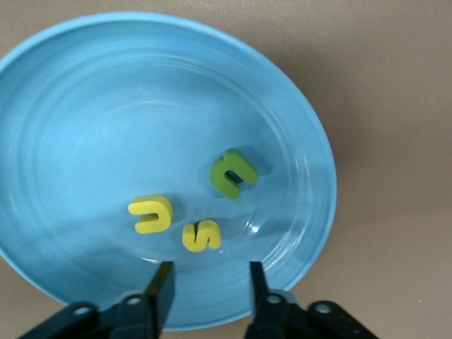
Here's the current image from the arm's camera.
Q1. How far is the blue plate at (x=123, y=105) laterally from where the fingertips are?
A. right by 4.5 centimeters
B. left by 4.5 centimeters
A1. B

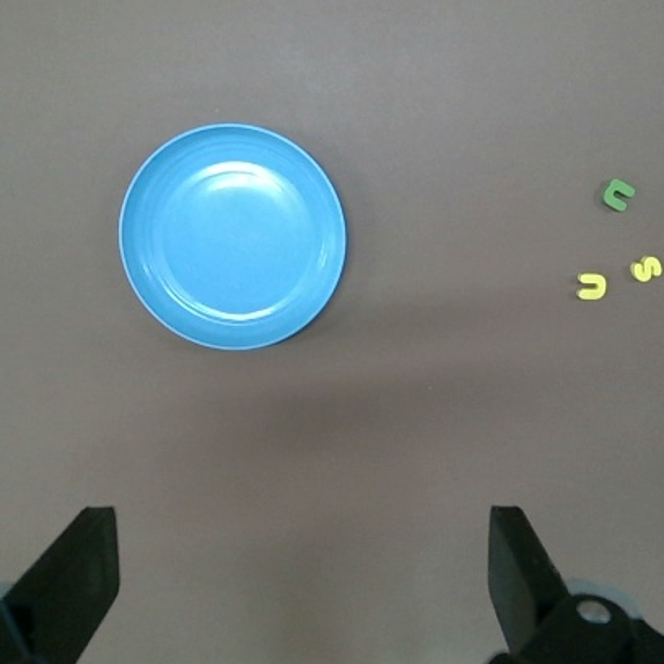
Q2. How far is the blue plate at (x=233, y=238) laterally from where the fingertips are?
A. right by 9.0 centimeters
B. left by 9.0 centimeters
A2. B

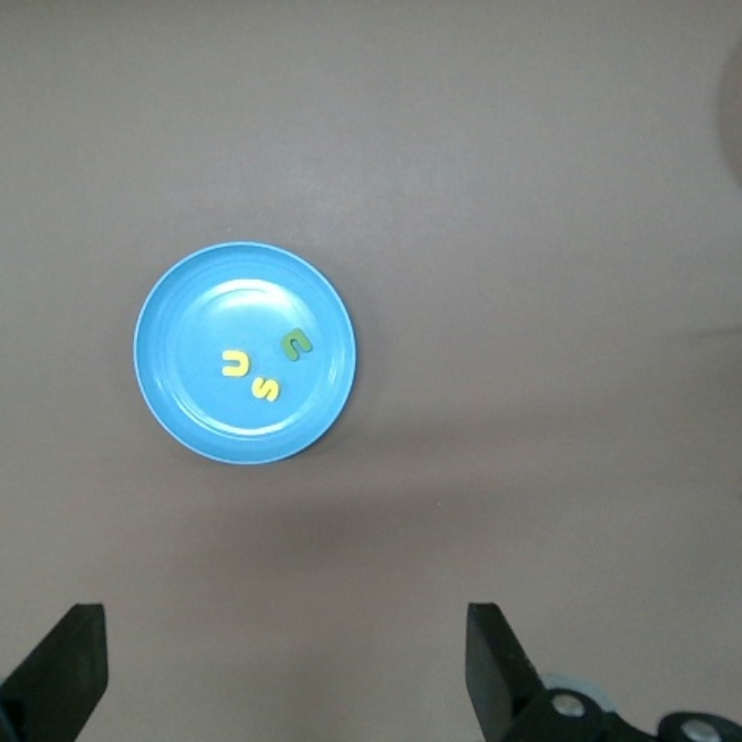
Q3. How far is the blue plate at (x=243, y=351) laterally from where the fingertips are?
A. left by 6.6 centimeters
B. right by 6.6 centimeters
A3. A

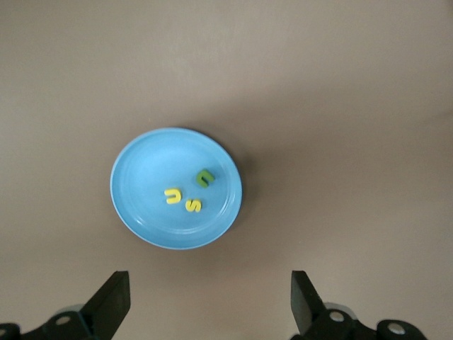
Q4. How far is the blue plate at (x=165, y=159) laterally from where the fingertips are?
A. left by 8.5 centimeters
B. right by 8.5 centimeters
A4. A

